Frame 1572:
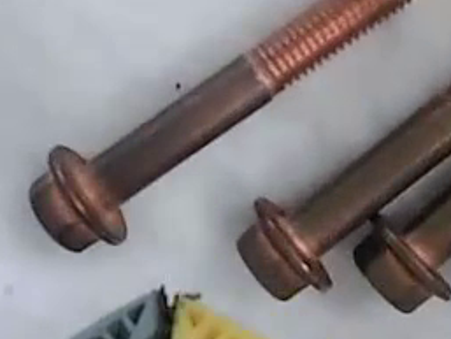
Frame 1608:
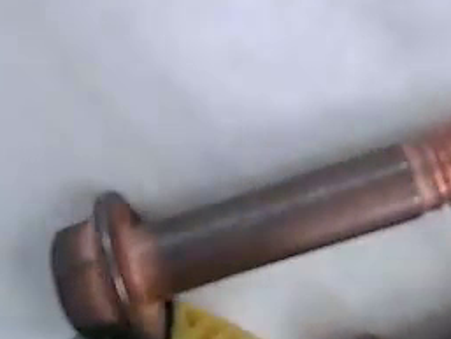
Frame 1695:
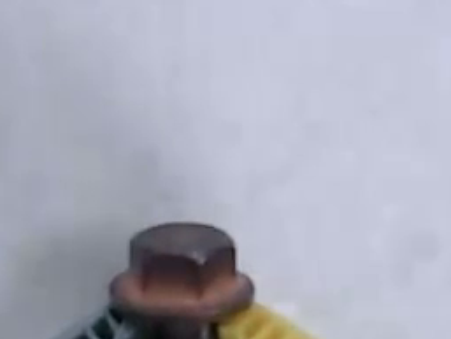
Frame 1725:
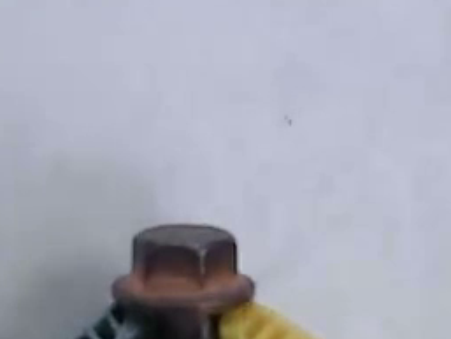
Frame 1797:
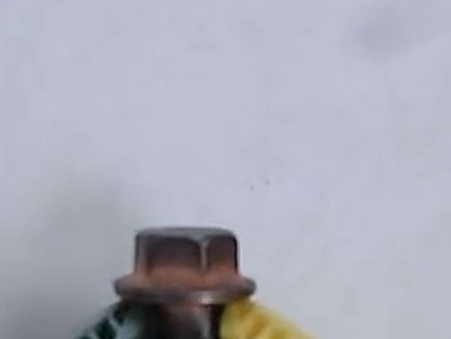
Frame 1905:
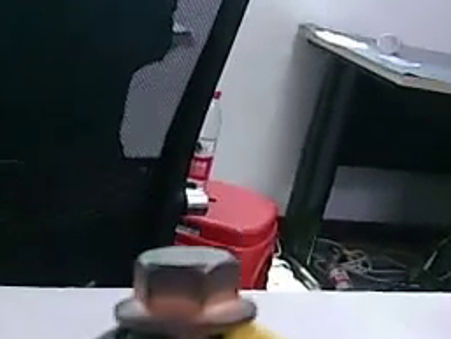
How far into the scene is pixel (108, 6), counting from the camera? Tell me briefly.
0.784m, roughly.
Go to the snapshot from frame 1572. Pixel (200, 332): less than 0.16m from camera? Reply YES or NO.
YES
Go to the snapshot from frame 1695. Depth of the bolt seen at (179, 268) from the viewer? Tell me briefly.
Somewhere near 0.118m.
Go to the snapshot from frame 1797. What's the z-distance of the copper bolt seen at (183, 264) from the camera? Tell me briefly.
The camera is 0.121m from the copper bolt seen at (183, 264).
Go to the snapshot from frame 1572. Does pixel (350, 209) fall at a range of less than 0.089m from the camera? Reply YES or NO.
NO
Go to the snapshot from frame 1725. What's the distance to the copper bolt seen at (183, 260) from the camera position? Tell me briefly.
It's roughly 0.119m from the lens.
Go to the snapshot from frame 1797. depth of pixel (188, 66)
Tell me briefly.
It's about 0.190m away.
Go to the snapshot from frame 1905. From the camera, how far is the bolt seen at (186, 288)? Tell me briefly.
Roughly 0.120m from the viewpoint.
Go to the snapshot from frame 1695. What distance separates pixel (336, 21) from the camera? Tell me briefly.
The depth is 0.155m.
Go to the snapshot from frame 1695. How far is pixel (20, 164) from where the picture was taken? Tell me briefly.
Roughly 0.146m from the viewpoint.
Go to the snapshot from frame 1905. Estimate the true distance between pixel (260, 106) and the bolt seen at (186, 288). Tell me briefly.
About 2.331m apart.
